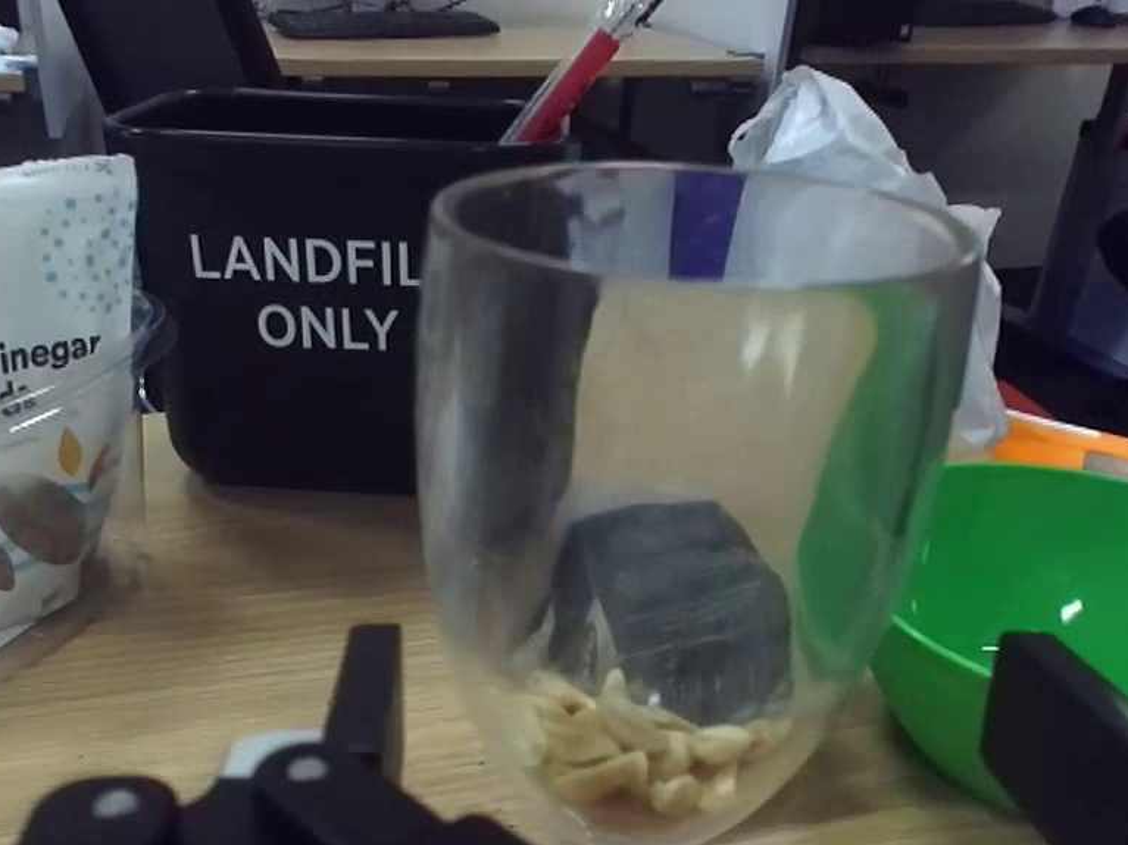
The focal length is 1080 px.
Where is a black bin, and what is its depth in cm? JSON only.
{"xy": [296, 178], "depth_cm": 42.2}
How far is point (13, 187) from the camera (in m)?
0.354
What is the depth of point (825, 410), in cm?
13.4
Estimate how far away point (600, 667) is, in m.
0.154
